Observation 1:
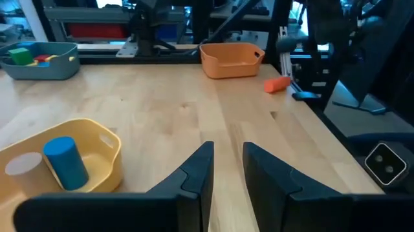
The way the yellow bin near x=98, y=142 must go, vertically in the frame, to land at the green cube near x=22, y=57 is up.
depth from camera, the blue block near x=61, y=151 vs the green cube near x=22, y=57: closer
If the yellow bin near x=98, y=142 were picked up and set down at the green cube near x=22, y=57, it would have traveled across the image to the left.
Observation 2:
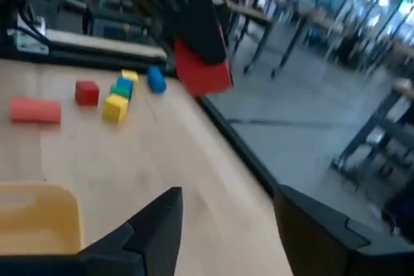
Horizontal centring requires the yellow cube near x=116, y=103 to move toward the right.
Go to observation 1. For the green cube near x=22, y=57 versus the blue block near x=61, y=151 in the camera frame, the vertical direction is up.
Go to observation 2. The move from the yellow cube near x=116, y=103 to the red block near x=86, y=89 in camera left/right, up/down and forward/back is 1.9 in left, 0.8 in up and 0.0 in forward.
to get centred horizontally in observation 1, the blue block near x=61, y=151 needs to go right.
